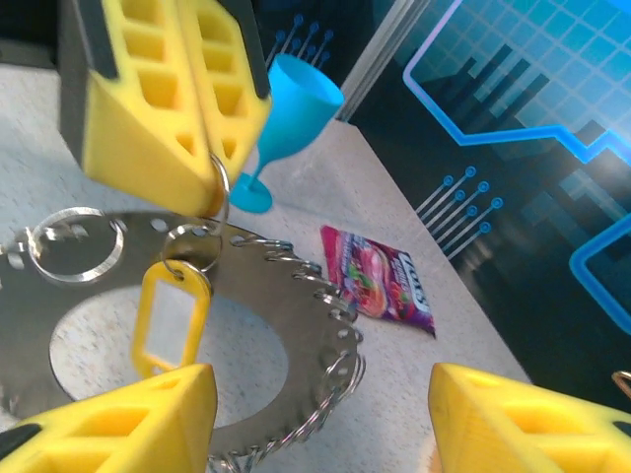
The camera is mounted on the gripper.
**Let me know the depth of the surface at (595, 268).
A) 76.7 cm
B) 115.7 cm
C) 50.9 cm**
C) 50.9 cm

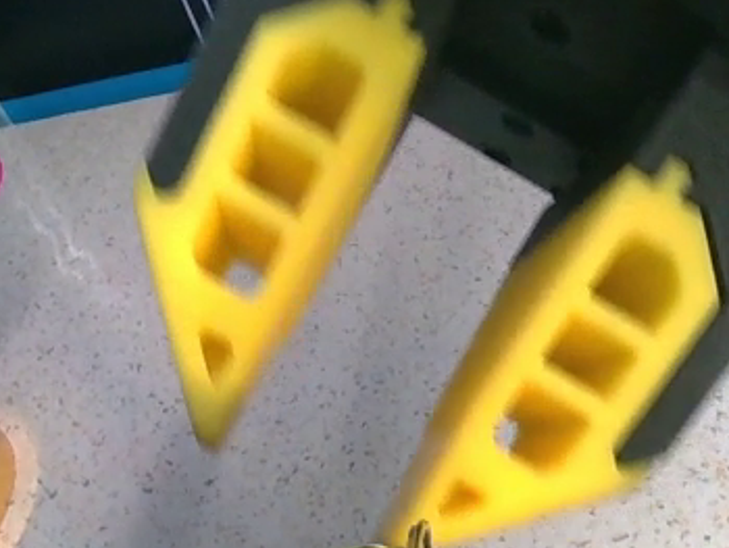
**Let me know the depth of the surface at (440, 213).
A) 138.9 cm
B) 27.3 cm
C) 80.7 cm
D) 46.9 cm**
D) 46.9 cm

